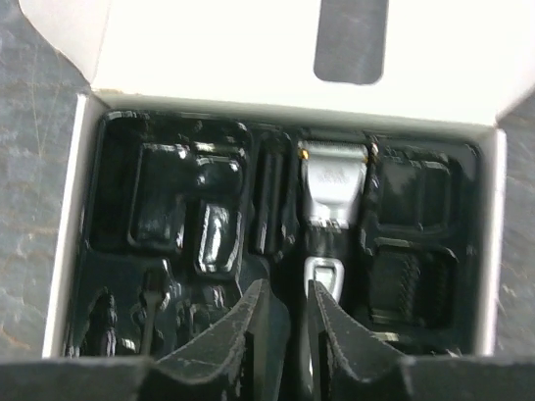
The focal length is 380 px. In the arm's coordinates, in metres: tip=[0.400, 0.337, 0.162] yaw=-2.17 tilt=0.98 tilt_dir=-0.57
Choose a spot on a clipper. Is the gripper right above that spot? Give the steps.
Clipper: pixel (332, 167)
Going straight down, the gripper lands at: (295, 285)
Error right in the image ~ 0.025 m
Error up in the image ~ 0.079 m
Image right, in the arm's axes = (cos(yaw), sin(yaw)) = (cos(-2.17), sin(-2.17)) = (-0.564, -0.826)
Image up, in the arm's axes = (-sin(yaw), cos(yaw)) = (0.826, -0.564)
Move = error right * image right + error up * image up = 0.025 * (-0.564, -0.826) + 0.079 * (0.826, -0.564) = (0.051, -0.065) m
New position = tip + move = (0.400, 0.337) + (0.051, -0.065) = (0.451, 0.272) m
Length of the move = sqrt(0.051**2 + (-0.065)**2) = 0.083 m
Lined up (within 0.02 m)? 0.083 >= 0.02, so no
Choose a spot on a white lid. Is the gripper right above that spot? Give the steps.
White lid: pixel (463, 59)
Going straight down, the gripper lands at: (295, 285)
Error right in the image ~ 0.108 m
Error up in the image ~ 0.142 m
Image right, in the arm's axes = (cos(yaw), sin(yaw)) = (cos(-2.17), sin(-2.17)) = (-0.564, -0.826)
Image up, in the arm's axes = (-sin(yaw), cos(yaw)) = (0.826, -0.564)
Move = error right * image right + error up * image up = 0.108 * (-0.564, -0.826) + 0.142 * (0.826, -0.564) = (0.056, -0.169) m
New position = tip + move = (0.400, 0.337) + (0.056, -0.169) = (0.456, 0.168) m
Length of the move = sqrt(0.056**2 + (-0.169)**2) = 0.178 m
Lined up (within 0.02 m)? 0.178 >= 0.02, so no
